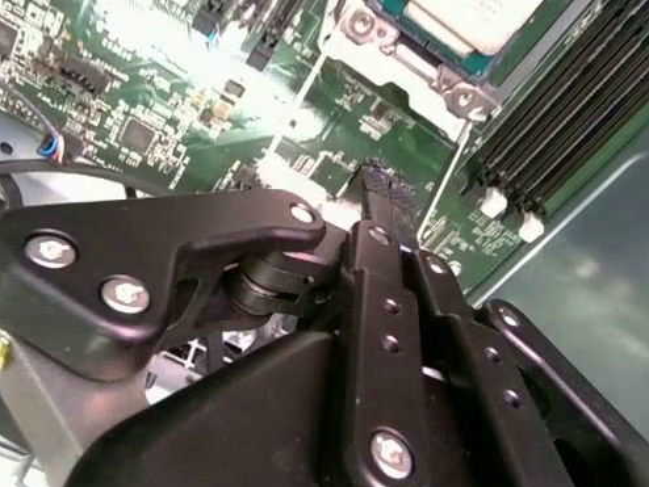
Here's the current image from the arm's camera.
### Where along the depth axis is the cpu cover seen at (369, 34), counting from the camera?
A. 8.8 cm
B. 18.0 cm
B. 18.0 cm

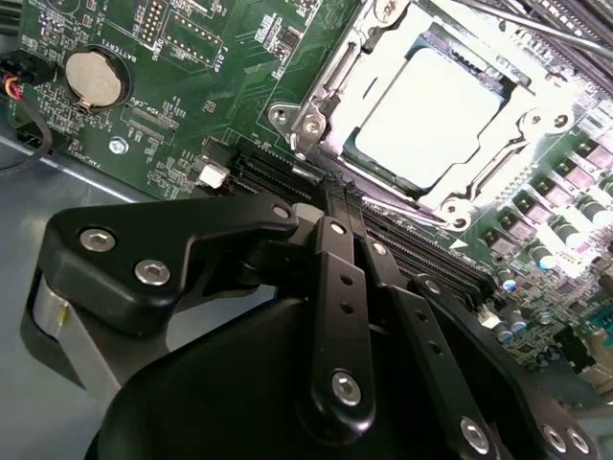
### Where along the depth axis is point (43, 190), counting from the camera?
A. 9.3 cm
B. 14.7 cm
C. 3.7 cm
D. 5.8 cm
B. 14.7 cm

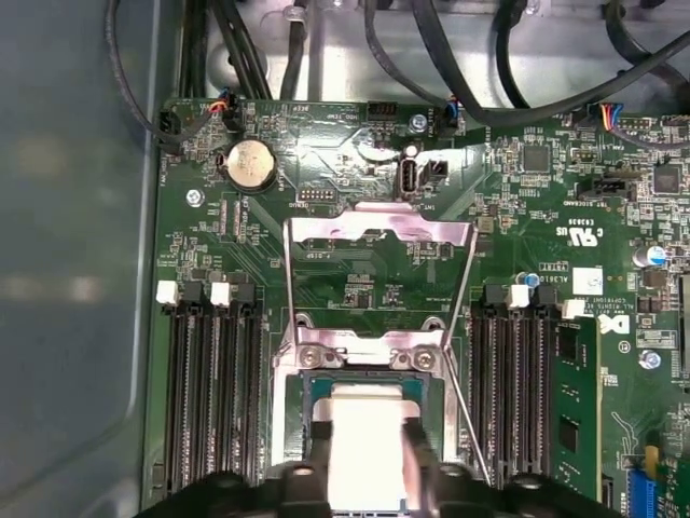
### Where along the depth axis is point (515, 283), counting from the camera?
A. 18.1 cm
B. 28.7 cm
A. 18.1 cm

